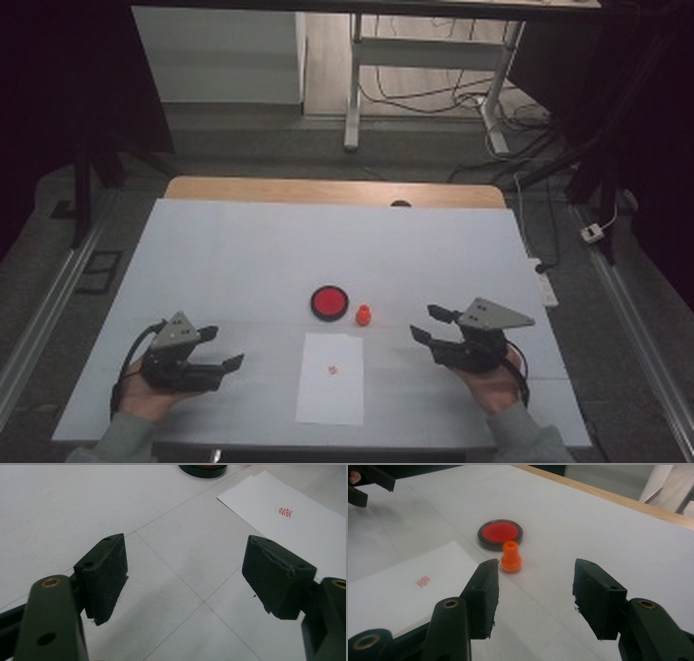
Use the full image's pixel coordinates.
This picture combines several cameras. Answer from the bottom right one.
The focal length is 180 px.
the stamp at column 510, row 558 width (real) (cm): 2.4
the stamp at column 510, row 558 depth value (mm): 218
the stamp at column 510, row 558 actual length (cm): 4.1
